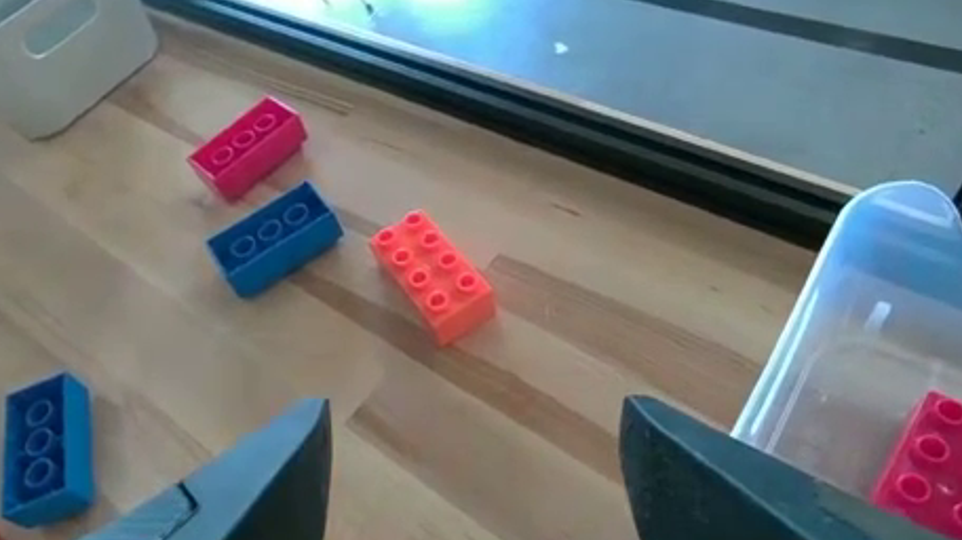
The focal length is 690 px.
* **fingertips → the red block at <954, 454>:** 21 centimeters.
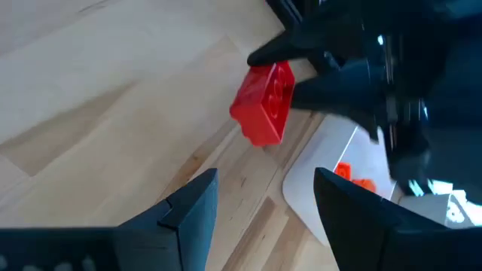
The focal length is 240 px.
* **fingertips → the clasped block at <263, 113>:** 5 centimeters.
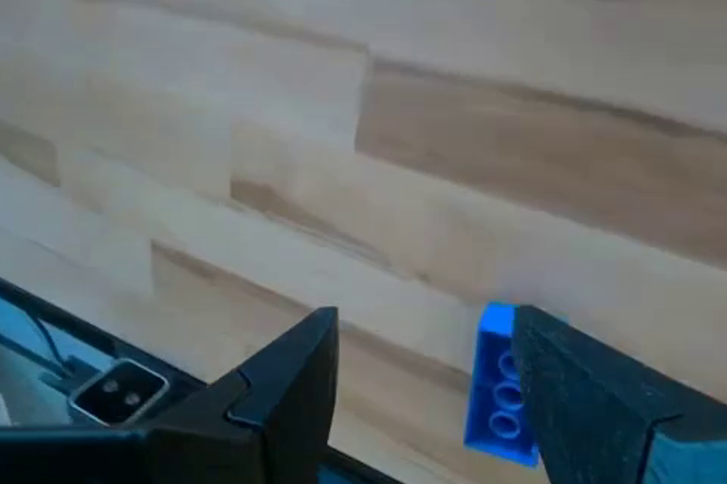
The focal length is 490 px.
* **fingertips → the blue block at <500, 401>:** 11 centimeters.
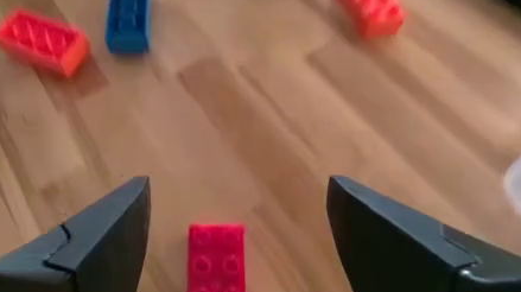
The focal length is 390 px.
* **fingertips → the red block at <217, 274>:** 11 centimeters.
